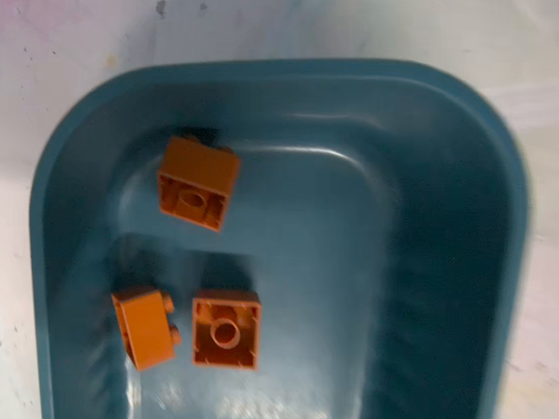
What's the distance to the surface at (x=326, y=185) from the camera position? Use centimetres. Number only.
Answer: 18.5
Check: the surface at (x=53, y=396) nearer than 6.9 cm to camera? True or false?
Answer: false
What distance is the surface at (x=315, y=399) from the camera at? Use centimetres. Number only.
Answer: 19.0
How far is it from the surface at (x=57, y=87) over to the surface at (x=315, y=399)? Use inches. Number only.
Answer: 8.3
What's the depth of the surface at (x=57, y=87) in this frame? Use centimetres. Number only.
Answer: 16.5
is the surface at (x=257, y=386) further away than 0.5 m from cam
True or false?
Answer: false
